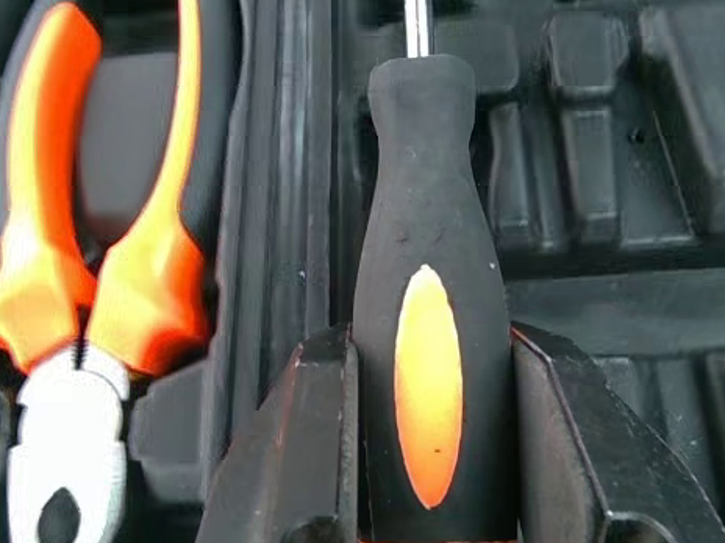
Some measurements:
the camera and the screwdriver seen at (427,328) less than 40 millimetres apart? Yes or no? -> no
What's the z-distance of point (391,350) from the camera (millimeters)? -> 77
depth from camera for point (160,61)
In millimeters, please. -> 141
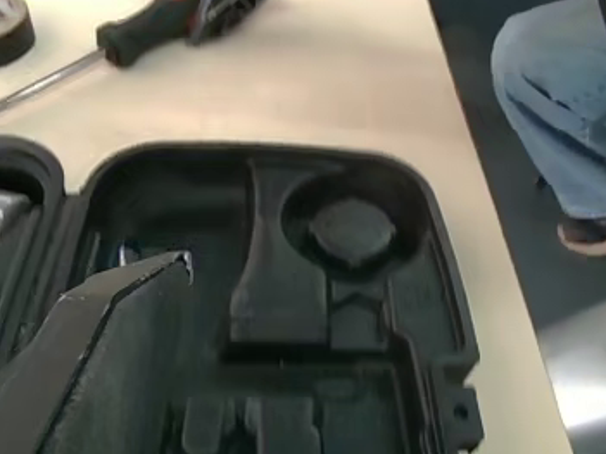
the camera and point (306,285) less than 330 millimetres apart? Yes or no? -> yes
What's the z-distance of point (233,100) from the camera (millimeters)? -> 352
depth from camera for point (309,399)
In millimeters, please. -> 216
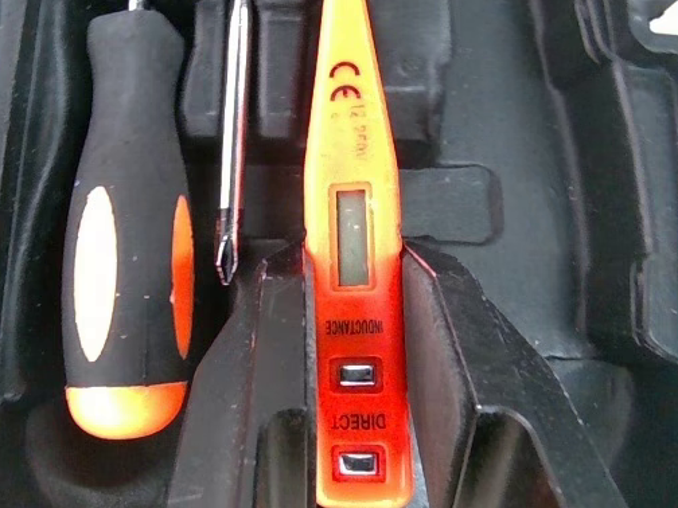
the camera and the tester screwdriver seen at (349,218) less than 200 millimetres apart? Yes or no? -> yes
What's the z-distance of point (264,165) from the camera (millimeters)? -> 114
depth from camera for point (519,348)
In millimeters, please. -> 69
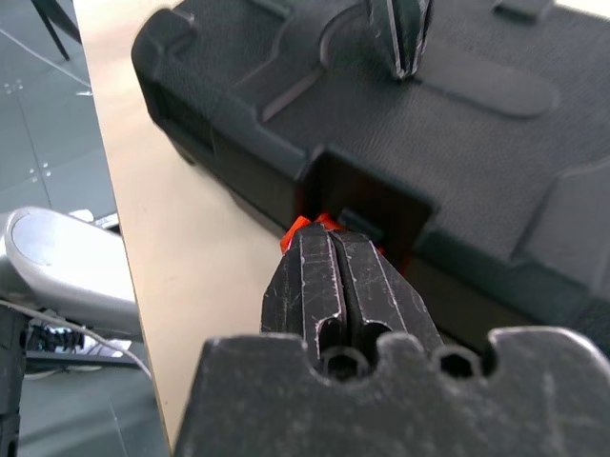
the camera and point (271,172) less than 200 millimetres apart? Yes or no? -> yes
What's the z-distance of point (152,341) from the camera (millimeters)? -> 157
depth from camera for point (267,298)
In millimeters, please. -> 70
